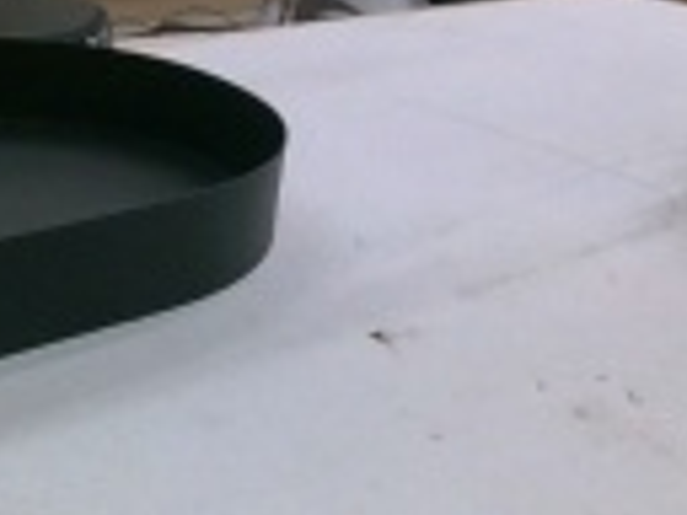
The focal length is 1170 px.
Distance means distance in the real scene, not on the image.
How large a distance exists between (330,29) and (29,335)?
14.06 inches

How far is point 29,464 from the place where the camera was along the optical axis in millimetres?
224

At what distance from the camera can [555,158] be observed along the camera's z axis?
44.2 centimetres

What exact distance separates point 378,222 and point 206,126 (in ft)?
0.212

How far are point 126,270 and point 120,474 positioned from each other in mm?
63

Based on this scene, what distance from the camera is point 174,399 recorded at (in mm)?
254

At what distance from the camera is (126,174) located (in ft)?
1.213

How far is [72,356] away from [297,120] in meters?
0.204

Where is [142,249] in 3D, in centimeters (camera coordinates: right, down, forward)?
(-4.9, -0.2, 27.5)

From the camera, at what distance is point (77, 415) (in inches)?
9.53

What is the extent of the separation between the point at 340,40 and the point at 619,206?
0.678ft

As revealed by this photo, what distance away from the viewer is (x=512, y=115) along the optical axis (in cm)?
48.4

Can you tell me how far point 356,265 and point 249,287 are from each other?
3.6 cm

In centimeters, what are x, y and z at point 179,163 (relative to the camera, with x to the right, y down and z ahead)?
(-5.4, -3.1, 37.5)

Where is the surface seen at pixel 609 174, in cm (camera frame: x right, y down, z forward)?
(9.0, -3.0, 43.2)

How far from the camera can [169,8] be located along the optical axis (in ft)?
10.752

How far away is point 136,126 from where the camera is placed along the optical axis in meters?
0.391

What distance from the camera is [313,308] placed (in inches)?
11.94
